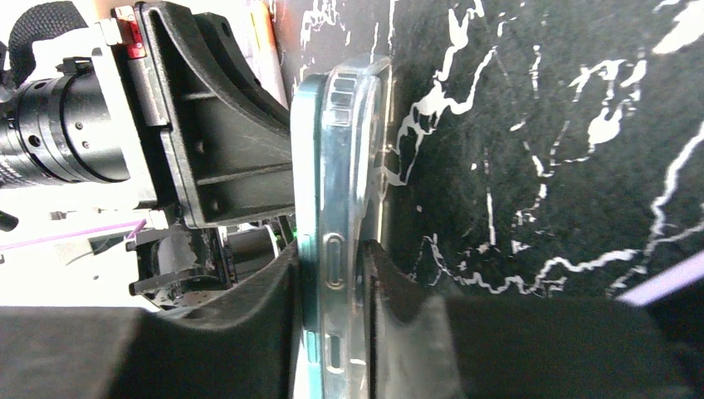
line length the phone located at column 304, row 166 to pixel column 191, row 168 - 7.8 cm
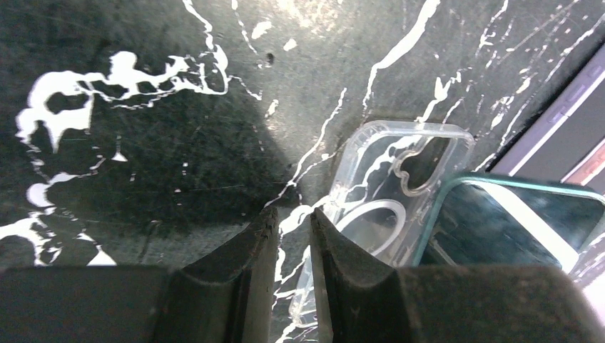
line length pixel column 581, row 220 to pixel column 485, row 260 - 4.3 cm
